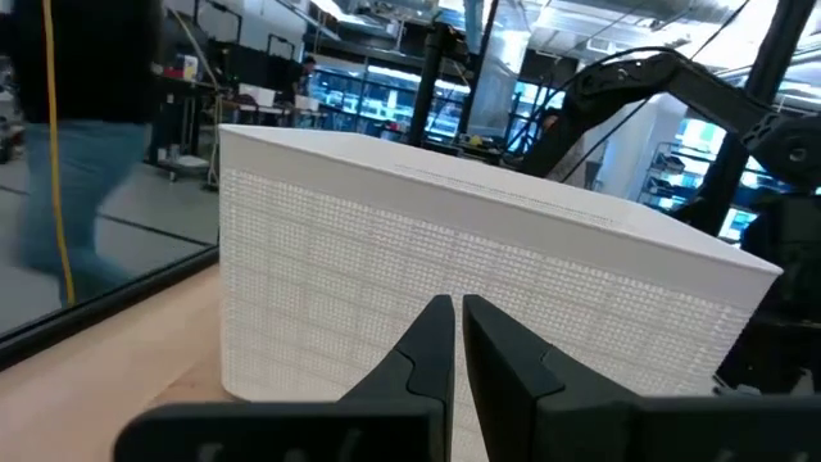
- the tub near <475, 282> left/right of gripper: right
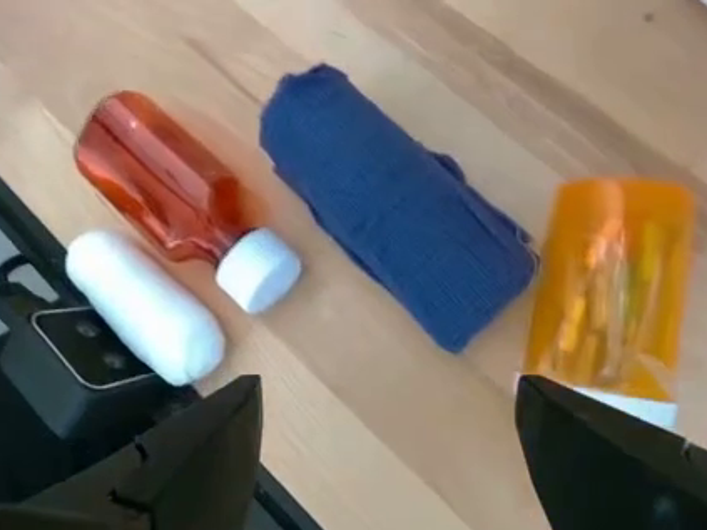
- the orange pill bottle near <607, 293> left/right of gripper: right
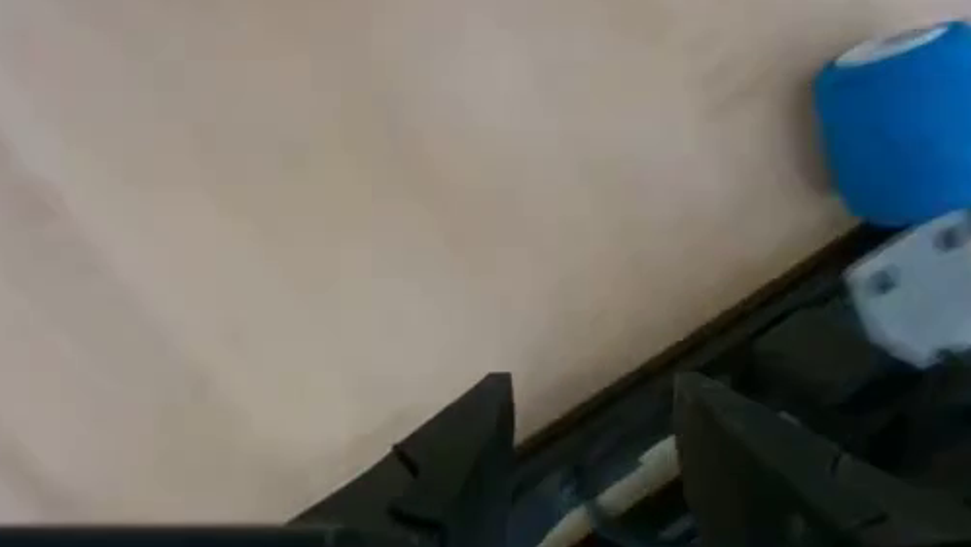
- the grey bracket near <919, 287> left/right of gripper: right
